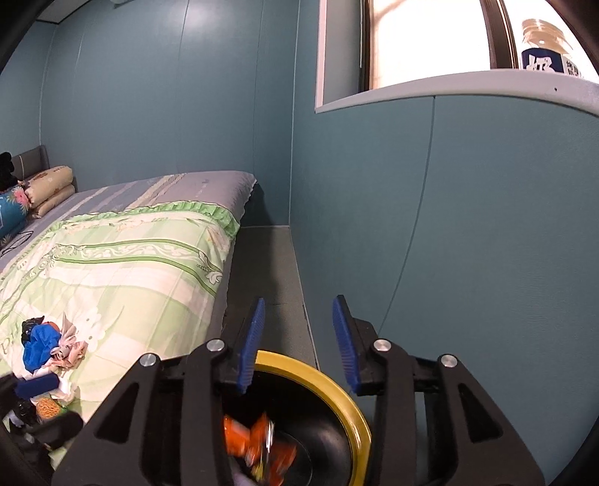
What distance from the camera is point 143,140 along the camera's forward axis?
136.0cm

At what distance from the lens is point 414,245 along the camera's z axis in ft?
0.83

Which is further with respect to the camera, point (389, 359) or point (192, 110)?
point (192, 110)

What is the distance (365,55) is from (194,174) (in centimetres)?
134.6

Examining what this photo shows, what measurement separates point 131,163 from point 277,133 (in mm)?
1226

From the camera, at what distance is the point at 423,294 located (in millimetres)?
235

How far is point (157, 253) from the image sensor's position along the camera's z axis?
48.0cm

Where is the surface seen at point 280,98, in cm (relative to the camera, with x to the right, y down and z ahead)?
(-13.0, -101.2, 138.5)

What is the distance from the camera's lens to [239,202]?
114.9 cm

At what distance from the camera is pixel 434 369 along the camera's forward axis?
0.07 m

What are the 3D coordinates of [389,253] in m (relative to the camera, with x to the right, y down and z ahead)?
(0.131, 0.016, 0.319)

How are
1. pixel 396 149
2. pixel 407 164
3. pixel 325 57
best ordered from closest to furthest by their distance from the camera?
pixel 407 164 → pixel 396 149 → pixel 325 57

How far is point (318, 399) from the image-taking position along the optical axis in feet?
0.77

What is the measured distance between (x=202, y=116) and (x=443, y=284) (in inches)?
68.05

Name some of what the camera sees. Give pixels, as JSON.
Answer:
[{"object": "window", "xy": [430, 41]}]

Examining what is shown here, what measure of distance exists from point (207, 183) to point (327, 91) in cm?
84.5

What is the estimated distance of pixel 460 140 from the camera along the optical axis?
0.519 ft

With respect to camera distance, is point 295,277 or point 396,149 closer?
point 396,149
